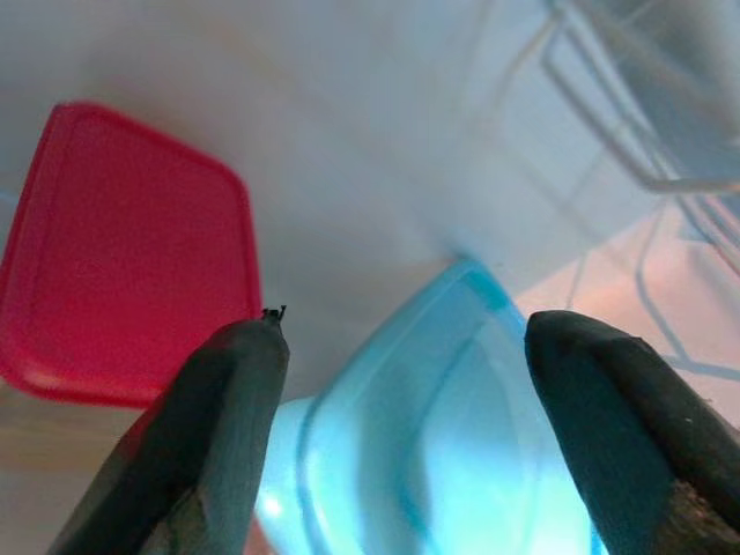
Find the distance between the surface at (179, 442) and the camera. Round it.
Answer: 6 centimetres
please estimate depth for the surface at (600, 369)
Round it.
Answer: 7 centimetres
I'm checking: the surface at (591, 496) further than 11 centimetres from the camera? (Y/N)
Answer: N
Can you estimate how far the surface at (600, 369) is from the surface at (707, 453)? Round it.
Answer: 2 centimetres
Estimate how far the surface at (179, 442) lies from the surface at (682, 436) in the physical scene. Round it.
Answer: 6 centimetres
What depth does the camera see the surface at (690, 530) at? Round it.
Answer: 6 centimetres
Depth reading at the surface at (622, 435)? Round it.
Answer: 7 centimetres
What distance separates the surface at (707, 453) from the camera? Round it.
Answer: 6 centimetres
